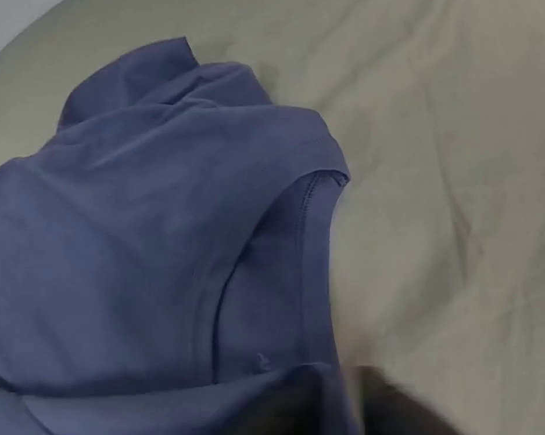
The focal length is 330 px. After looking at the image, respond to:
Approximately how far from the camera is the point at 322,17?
0.254 metres

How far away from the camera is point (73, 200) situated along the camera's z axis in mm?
218

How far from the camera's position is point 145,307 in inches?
6.79

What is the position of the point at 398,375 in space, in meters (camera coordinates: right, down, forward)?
(0.053, 0.070, 0.126)

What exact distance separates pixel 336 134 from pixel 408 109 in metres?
0.049

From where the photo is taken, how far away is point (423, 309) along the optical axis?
135mm

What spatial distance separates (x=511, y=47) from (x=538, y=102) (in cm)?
6.4

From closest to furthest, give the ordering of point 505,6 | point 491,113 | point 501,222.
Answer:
1. point 501,222
2. point 491,113
3. point 505,6

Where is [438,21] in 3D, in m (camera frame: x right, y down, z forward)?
(0.130, -0.168, 0.221)

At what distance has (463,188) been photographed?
154mm

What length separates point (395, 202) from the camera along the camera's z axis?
161 mm

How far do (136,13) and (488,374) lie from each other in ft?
1.739

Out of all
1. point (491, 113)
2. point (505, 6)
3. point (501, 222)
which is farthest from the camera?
point (505, 6)

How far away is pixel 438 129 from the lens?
174 mm

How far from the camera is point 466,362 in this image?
11.8cm

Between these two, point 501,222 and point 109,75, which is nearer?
point 501,222

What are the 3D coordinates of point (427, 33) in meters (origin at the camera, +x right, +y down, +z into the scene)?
(0.116, -0.149, 0.216)

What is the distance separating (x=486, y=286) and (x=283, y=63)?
0.204 metres

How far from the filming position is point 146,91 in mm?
257

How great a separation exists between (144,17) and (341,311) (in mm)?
425

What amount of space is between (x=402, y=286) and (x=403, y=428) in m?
0.088

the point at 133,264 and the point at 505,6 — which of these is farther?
the point at 505,6

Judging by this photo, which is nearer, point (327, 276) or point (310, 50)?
point (327, 276)
